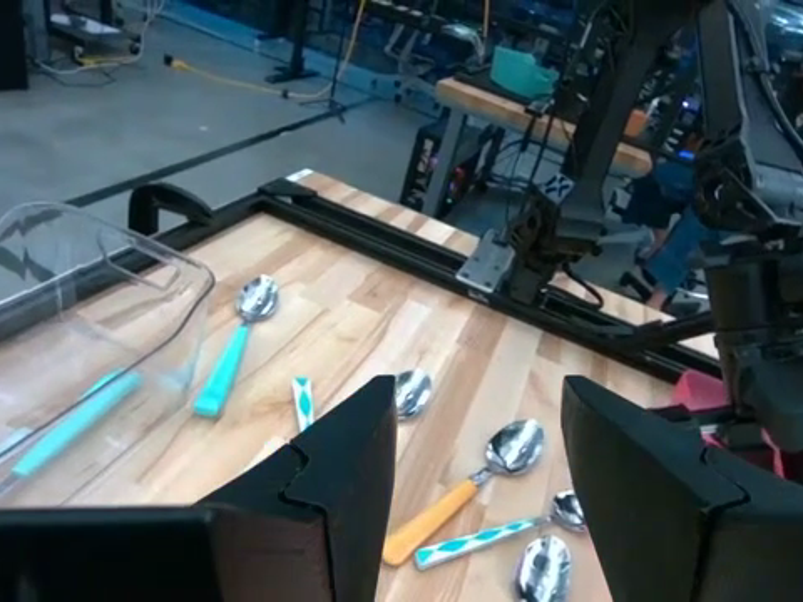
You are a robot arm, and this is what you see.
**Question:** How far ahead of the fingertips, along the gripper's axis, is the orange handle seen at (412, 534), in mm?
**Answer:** About 206 millimeters.

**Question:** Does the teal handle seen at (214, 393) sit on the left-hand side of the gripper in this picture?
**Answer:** Yes.

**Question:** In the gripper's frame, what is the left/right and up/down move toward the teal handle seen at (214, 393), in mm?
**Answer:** Left 183 millimeters and down 157 millimeters.

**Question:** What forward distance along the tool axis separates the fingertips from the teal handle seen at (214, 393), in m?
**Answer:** About 0.283 meters.

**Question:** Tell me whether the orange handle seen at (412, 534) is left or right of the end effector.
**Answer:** Left.

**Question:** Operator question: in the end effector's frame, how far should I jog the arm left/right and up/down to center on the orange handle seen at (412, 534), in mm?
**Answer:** Left 24 millimeters and down 225 millimeters.

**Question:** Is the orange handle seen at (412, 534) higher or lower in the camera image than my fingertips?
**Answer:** Lower.

